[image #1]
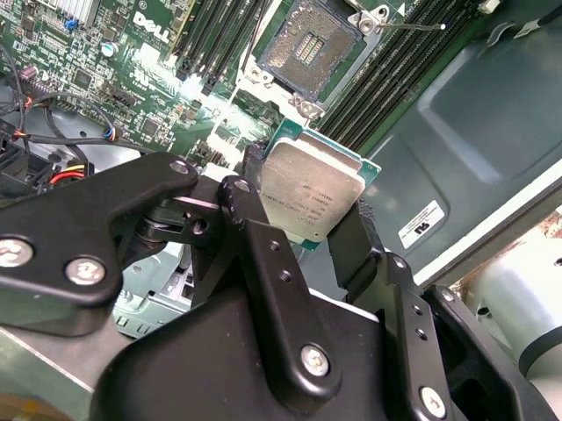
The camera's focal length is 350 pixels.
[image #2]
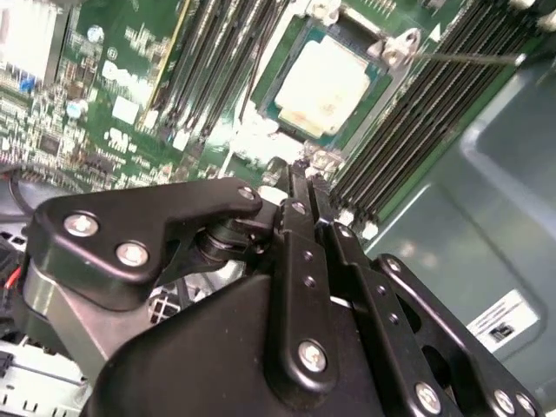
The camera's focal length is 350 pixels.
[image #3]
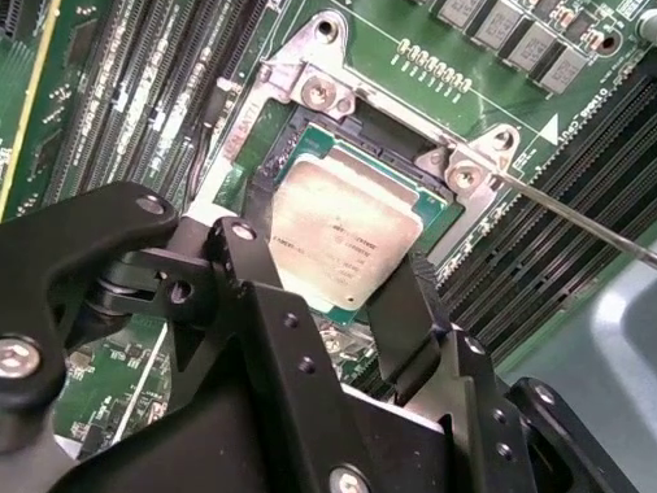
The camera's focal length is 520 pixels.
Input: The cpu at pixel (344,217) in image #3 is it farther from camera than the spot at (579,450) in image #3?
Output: yes
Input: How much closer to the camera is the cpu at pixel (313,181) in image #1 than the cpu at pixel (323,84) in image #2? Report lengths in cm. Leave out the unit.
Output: 4.5
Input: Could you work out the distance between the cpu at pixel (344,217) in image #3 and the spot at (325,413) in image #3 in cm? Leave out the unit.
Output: 7.8
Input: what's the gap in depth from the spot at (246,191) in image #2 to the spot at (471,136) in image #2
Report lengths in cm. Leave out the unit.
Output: 8.8
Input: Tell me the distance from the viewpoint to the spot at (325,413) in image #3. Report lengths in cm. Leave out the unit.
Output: 7.2
